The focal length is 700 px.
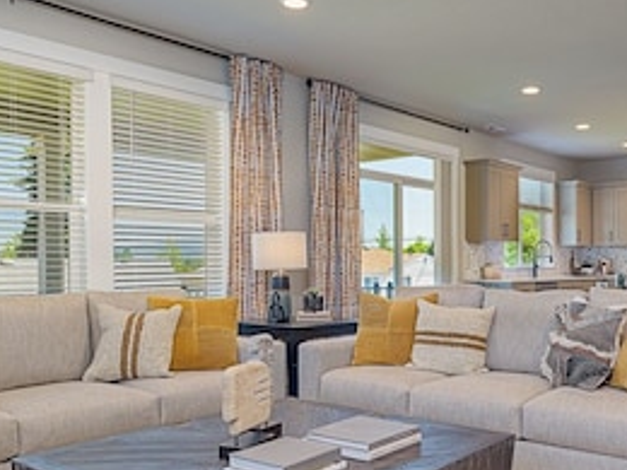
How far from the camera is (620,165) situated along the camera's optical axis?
966cm

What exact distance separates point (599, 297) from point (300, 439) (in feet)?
6.75

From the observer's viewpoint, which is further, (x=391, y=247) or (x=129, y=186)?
(x=391, y=247)

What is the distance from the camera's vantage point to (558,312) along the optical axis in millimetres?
3462

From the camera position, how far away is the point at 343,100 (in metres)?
6.05

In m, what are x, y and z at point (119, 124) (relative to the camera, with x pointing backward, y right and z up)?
(-4.82, -1.23, 0.72)

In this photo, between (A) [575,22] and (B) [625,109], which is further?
(B) [625,109]

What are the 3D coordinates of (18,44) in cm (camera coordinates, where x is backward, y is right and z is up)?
(-431, -164, 108)

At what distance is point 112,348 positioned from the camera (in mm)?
3815

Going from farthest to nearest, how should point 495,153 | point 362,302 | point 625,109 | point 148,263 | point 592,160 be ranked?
point 592,160, point 495,153, point 625,109, point 148,263, point 362,302

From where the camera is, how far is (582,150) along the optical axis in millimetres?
9125

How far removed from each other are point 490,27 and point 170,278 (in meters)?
2.75

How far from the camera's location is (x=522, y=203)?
356 inches

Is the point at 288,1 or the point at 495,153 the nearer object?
the point at 288,1

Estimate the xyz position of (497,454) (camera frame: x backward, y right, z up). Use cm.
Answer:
(-241, 67, -79)

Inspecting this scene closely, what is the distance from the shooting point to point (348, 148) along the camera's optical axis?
6.09 metres

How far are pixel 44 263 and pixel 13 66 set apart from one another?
1157 mm

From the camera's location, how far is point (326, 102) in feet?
19.4

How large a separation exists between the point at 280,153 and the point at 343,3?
167 cm

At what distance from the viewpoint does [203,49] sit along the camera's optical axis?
17.1 ft

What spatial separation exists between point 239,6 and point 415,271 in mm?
3758

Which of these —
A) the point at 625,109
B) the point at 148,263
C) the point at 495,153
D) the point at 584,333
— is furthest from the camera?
the point at 495,153

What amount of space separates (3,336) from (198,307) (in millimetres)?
995
